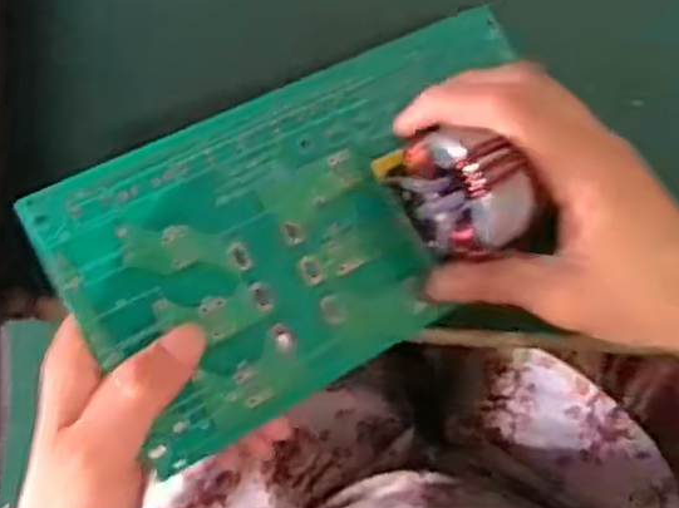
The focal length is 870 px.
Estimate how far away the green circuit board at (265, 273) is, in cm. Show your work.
Edge pixels: (46, 277), (517, 54)
True size ≈ 21.2 cm
Size in the image = √((517 − 46)² + (277 − 54)²) = 521 px
Distance = focal length × true size ÷ size in the image = 870 × 21.2 ÷ 521 = 35.4 cm
